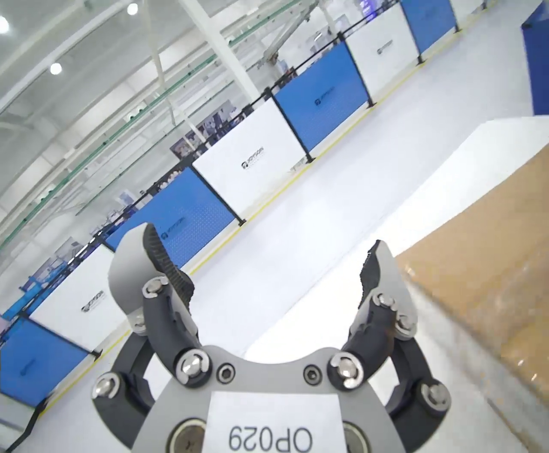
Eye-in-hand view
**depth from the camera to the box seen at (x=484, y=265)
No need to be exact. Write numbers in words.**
twenty centimetres

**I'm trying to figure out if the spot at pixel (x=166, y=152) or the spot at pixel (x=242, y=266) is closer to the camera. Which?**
the spot at pixel (x=242, y=266)

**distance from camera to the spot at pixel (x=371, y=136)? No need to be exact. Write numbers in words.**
two hundred forty-six centimetres

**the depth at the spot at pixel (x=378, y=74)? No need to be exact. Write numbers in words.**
three hundred seven centimetres

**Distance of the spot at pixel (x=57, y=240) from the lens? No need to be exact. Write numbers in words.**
six hundred sixty-four centimetres

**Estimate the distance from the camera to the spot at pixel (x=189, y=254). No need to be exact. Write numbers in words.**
two hundred eighty-two centimetres

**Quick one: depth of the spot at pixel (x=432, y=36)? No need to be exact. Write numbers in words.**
three hundred twenty centimetres

